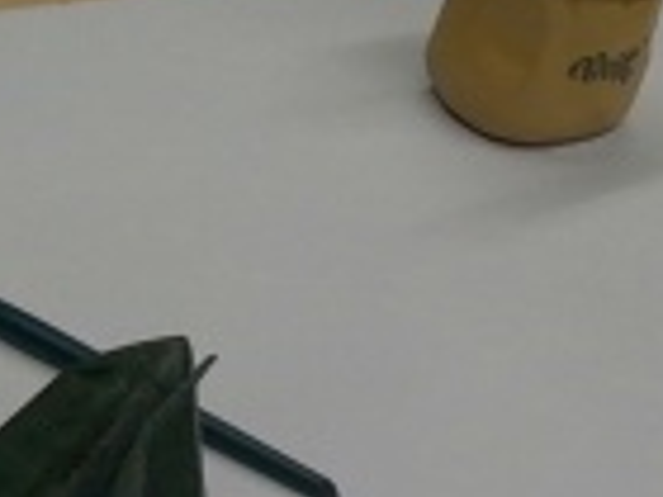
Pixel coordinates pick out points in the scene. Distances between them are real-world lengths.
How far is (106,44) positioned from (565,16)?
0.172 meters

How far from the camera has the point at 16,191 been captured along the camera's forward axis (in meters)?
0.322

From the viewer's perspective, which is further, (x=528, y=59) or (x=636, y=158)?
(x=636, y=158)

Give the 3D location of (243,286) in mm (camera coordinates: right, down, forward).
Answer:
(-24, 11, 298)

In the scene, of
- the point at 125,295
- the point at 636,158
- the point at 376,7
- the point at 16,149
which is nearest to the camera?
the point at 125,295

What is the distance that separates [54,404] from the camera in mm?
86

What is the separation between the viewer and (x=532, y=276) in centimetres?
32.0

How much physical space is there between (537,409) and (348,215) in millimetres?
98

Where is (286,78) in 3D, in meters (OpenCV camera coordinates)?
(-0.016, -0.064, 0.408)

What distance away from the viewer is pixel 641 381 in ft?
0.932

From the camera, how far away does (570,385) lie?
0.911ft

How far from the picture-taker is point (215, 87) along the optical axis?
1.290 ft

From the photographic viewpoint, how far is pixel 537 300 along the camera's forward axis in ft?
1.014

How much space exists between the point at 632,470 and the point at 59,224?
0.176 m

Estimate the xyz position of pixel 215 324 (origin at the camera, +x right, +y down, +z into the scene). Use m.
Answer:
(-0.030, 0.021, 0.282)

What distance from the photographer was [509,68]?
1.210 feet

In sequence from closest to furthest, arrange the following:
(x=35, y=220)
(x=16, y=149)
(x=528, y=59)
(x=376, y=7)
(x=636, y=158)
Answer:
(x=35, y=220), (x=16, y=149), (x=528, y=59), (x=636, y=158), (x=376, y=7)

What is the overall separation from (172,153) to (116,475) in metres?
0.277

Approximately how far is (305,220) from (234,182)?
2.9 cm

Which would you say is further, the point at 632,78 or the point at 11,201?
the point at 632,78

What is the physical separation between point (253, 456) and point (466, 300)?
0.093 m

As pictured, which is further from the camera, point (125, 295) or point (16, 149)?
point (16, 149)

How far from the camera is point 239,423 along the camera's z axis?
253 millimetres
